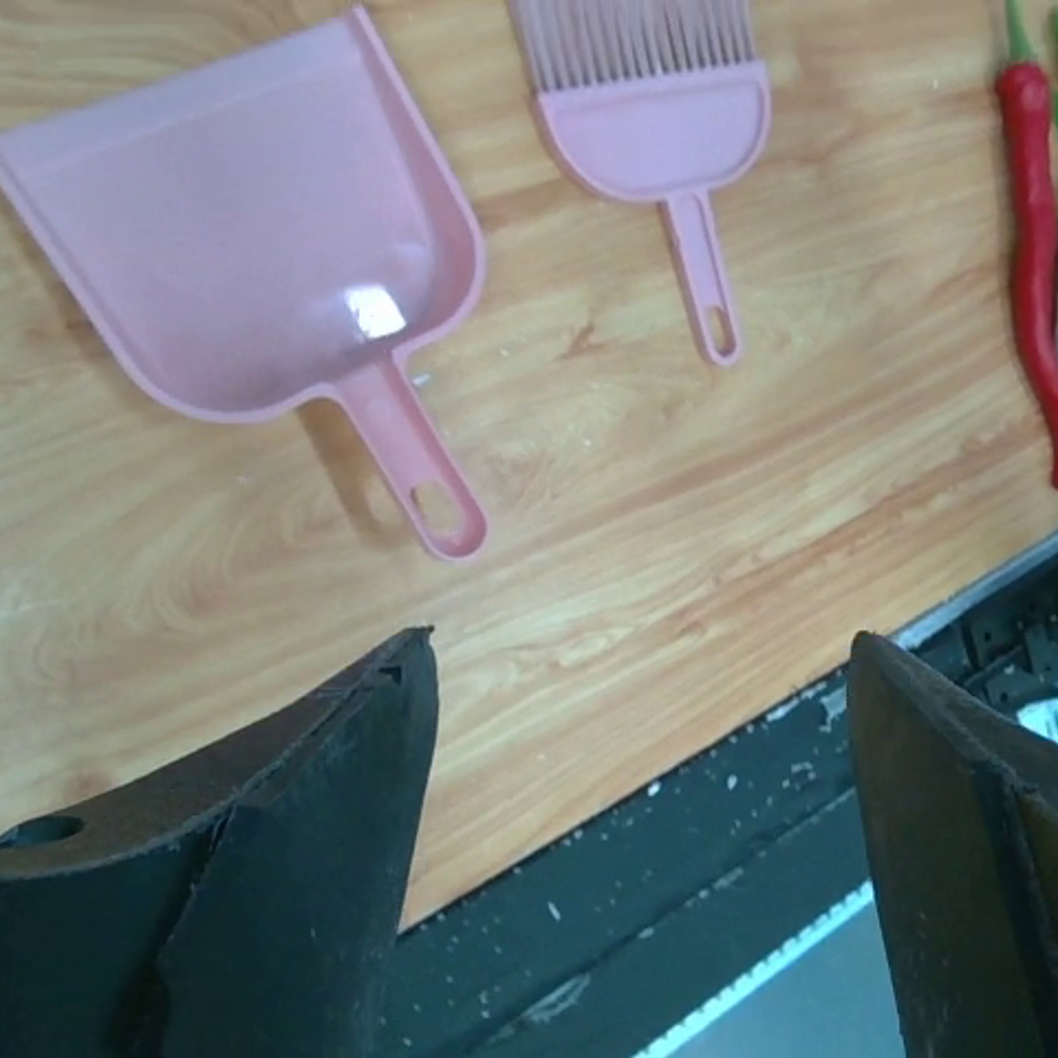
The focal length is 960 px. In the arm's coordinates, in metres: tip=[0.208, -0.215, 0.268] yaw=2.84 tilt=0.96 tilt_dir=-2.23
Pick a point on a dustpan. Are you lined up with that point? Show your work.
Dustpan: pixel (239, 203)
Going straight down, the gripper lands at: (340, 566)
Error right in the picture: about -0.041 m
Error up in the picture: about 0.137 m
Picture right, in the arm's axes = (cos(yaw), sin(yaw)) = (cos(2.84), sin(2.84)) = (-0.955, 0.297)
Picture up, in the arm's axes = (-sin(yaw), cos(yaw)) = (-0.297, -0.955)
Move = error right * picture right + error up * picture up = -0.041 * (-0.955, 0.297) + 0.137 * (-0.297, -0.955) = (-0.002, -0.143) m
Goal = tip + move = (0.208, -0.215) + (-0.002, -0.143) = (0.206, -0.358) m
Distance to move = sqrt((-0.002)^2 + (-0.143)^2) = 0.143 m
Lined up (within 0.02 m)? 0.143 >= 0.02, so no
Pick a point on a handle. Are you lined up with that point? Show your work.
Handle: pixel (382, 406)
Going straight down, the gripper lands at: (340, 566)
Error right in the picture: about 0.010 m
Error up in the picture: about 0.062 m
Picture right, in the arm's axes = (cos(yaw), sin(yaw)) = (cos(2.84), sin(2.84)) = (-0.955, 0.297)
Picture up, in the arm's axes = (-sin(yaw), cos(yaw)) = (-0.297, -0.955)
Move = error right * picture right + error up * picture up = 0.010 * (-0.955, 0.297) + 0.062 * (-0.297, -0.955) = (-0.028, -0.056) m
Goal = tip + move = (0.208, -0.215) + (-0.028, -0.056) = (0.180, -0.271) m
Distance to move = sqrt((-0.028)^2 + (-0.056)^2) = 0.063 m
Lined up (within 0.02 m)? 0.063 >= 0.02, so no
